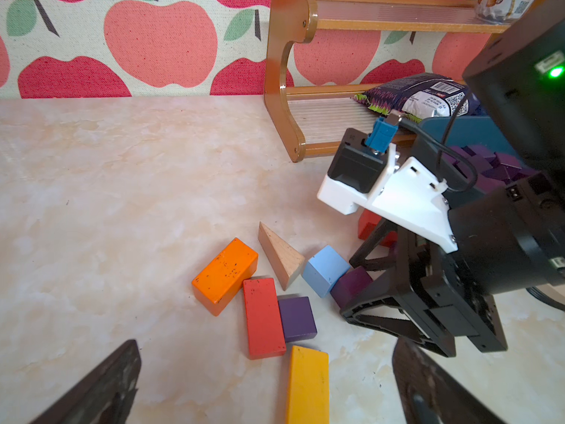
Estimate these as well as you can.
Q1. Answer right or left: where is the orange block near (x=217, y=283) relative to the yellow block near (x=308, y=388) in the photo?
A1. Left.

Q2. To put the light blue cube near (x=325, y=266) where the orange block near (x=217, y=283) is, should it go right or left in the photo?
A2. Left.

Q3. Considering only width, is the red block near (x=266, y=340) narrow enough to pass between fingers opened to 0.012 m? Answer yes or no.
A3. No.

Q4. Take the light blue cube near (x=325, y=266) as the reference point: in the frame, is the red block near (x=266, y=340) up or down from it?
A4. Down.

Q5. Can you confirm whether the light blue cube near (x=325, y=266) is narrower than 0.02 m? Answer yes or no.
A5. No.

Q6. Looking at the picture, is the yellow block near (x=308, y=388) down or up from the orange block near (x=217, y=283)? Just say which.
A6. Down.

